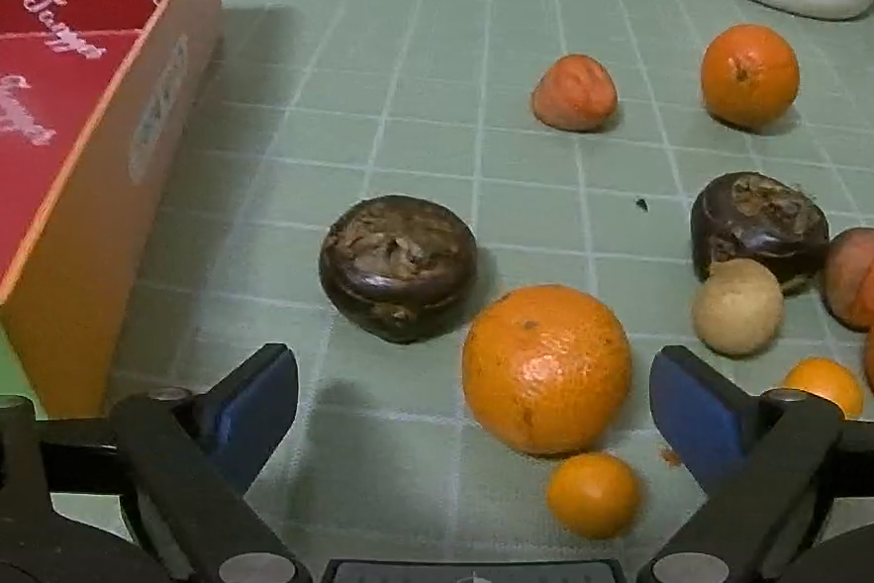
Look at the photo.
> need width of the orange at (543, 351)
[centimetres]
approximately 3.7cm
